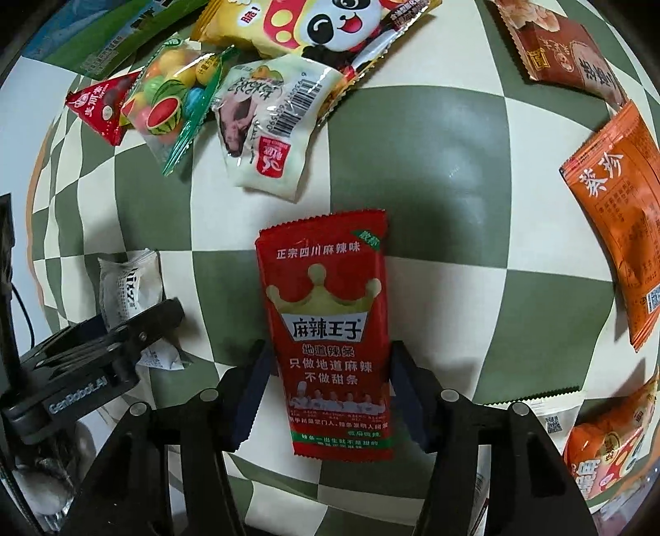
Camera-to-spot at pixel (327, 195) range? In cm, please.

11.0

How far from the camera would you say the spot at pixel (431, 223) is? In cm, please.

10.2

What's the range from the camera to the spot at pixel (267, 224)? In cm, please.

12.0

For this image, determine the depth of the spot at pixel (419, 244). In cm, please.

10.5

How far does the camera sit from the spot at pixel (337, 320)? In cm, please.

10.8

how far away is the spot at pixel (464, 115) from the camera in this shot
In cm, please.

8.3

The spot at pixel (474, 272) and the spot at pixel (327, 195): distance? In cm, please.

7.5

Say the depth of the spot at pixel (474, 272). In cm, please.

10.2

